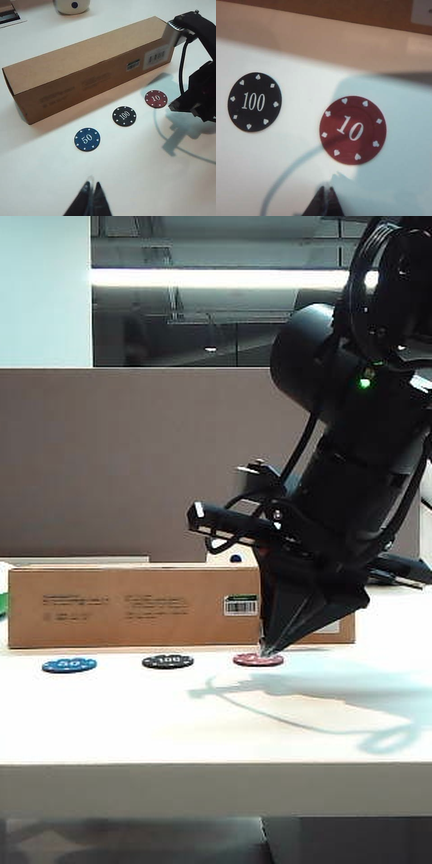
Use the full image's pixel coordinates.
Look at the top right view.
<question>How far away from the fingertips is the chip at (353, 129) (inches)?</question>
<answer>1.3 inches</answer>
